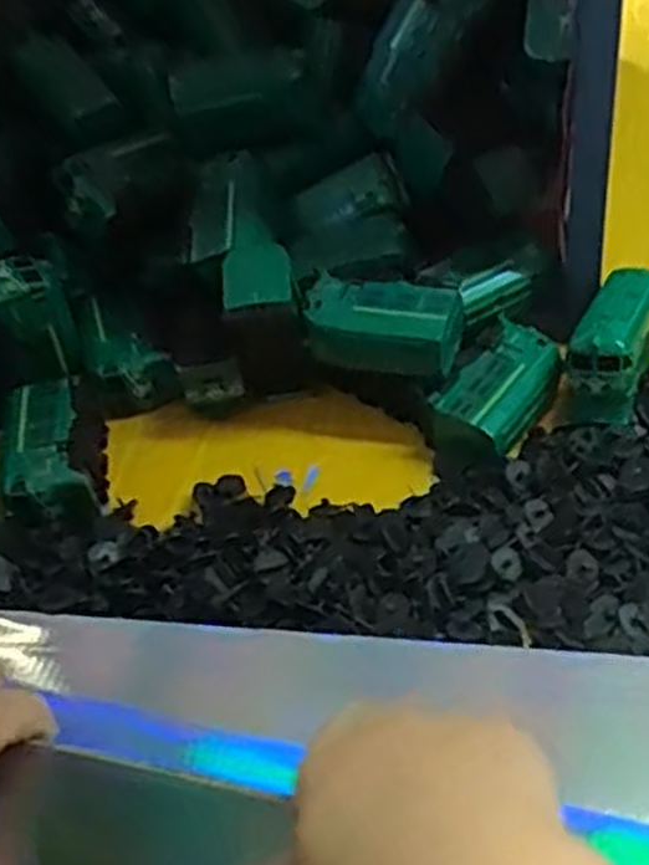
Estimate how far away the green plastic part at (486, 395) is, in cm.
60.0
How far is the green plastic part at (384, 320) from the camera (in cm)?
58.8
